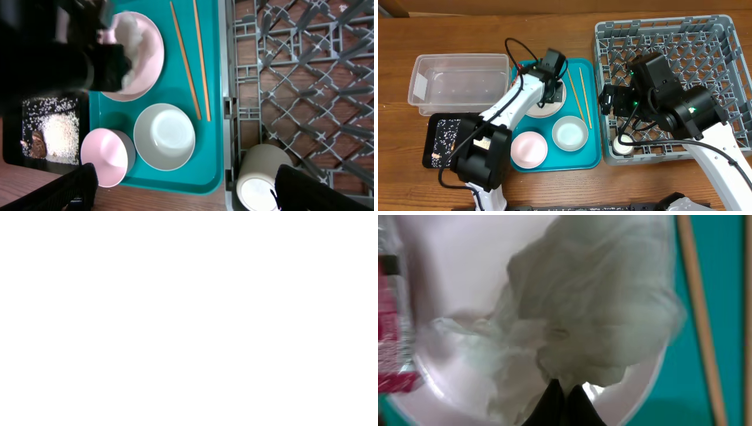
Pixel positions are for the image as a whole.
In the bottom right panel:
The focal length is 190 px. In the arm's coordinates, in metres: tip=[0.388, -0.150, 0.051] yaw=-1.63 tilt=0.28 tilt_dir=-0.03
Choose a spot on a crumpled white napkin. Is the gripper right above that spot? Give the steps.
Crumpled white napkin: at (600, 314)
Where the gripper would land: (564, 359)
Offset right in the image: about 0.024 m
Offset up in the image: about 0.031 m
Image right, in the arm's axes = (cos(yaw), sin(yaw)) = (cos(-1.63), sin(-1.63)) = (-0.059, -0.998)
Image up, in the arm's axes = (-sin(yaw), cos(yaw)) = (0.998, -0.059)
Move = offset right * image right + offset up * image up = 0.024 * (-0.059, -0.998) + 0.031 * (0.998, -0.059) = (0.030, -0.026) m
Target = tip + move = (0.388, -0.150) + (0.030, -0.026) = (0.418, -0.176) m
Distance to move = sqrt(0.030^2 + (-0.026)^2) = 0.040 m
Lined up (within 0.02 m)? 0.040 >= 0.02, so no
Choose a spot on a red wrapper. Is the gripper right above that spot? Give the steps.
Red wrapper: at (395, 338)
Where the gripper would land: (564, 359)
Offset right in the image: about -0.096 m
Offset up in the image: about 0.020 m
Image right, in the arm's axes = (cos(yaw), sin(yaw)) = (cos(-1.63), sin(-1.63)) = (-0.059, -0.998)
Image up, in the arm's axes = (-sin(yaw), cos(yaw)) = (0.998, -0.059)
Move = offset right * image right + offset up * image up = -0.096 * (-0.059, -0.998) + 0.020 * (0.998, -0.059) = (0.026, 0.095) m
Target = tip + move = (0.388, -0.150) + (0.026, 0.095) = (0.414, -0.055) m
Distance to move = sqrt(0.026^2 + 0.095^2) = 0.098 m
Lined up (within 0.02 m)? 0.098 >= 0.02, so no
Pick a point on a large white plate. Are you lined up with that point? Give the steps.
Large white plate: at (466, 268)
Where the gripper would land: (564, 359)
Offset right in the image: about -0.067 m
Offset up in the image: about 0.062 m
Image right, in the arm's axes = (cos(yaw), sin(yaw)) = (cos(-1.63), sin(-1.63)) = (-0.059, -0.998)
Image up, in the arm's axes = (-sin(yaw), cos(yaw)) = (0.998, -0.059)
Move = offset right * image right + offset up * image up = -0.067 * (-0.059, -0.998) + 0.062 * (0.998, -0.059) = (0.066, 0.063) m
Target = tip + move = (0.388, -0.150) + (0.066, 0.063) = (0.454, -0.087) m
Distance to move = sqrt(0.066^2 + 0.063^2) = 0.091 m
Lined up (within 0.02 m)? 0.091 >= 0.02, so no
